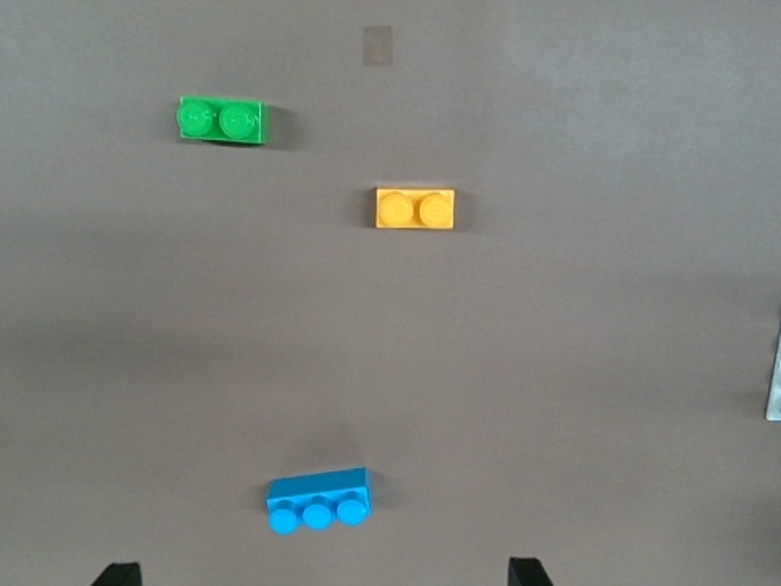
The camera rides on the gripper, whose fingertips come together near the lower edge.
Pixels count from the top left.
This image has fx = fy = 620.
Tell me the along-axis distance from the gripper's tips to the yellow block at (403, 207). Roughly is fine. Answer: 339 millimetres
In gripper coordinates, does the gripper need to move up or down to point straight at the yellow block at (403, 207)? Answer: up
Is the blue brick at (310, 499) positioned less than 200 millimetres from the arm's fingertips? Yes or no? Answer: no
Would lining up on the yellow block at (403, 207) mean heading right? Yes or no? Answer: yes
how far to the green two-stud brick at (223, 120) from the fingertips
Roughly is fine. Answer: 387 millimetres
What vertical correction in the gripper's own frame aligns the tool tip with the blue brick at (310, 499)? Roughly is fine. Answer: down 125 millimetres
